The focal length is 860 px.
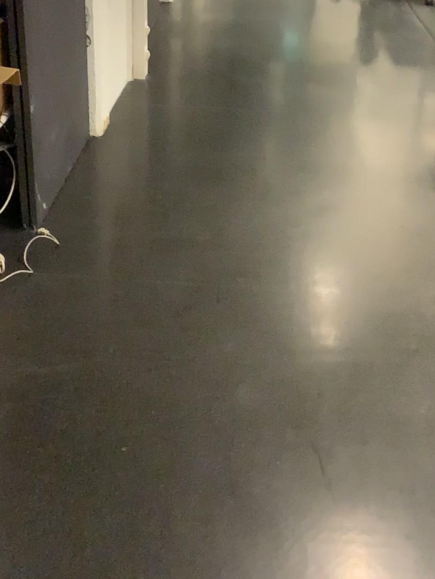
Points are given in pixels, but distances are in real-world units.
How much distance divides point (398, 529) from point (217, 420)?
54cm

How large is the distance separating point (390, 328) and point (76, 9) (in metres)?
1.66

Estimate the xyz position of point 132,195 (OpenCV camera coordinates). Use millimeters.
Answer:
(-348, -387, 3503)

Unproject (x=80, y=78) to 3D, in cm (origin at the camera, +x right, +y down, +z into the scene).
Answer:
(-55, -84, 336)

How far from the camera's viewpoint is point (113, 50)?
423 cm

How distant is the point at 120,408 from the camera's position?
2315 mm

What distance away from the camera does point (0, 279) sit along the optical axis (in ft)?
9.19

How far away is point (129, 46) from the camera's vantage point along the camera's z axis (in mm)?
4780

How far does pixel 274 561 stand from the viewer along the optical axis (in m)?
1.89

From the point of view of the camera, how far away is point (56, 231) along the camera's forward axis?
3.19 metres

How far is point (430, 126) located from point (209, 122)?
114cm

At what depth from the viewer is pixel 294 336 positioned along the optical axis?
104 inches

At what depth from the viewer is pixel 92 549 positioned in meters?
1.90

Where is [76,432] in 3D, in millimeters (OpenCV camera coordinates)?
(-359, 362, 2225)

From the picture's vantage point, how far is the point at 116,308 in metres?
2.74

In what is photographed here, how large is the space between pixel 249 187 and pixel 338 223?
470mm
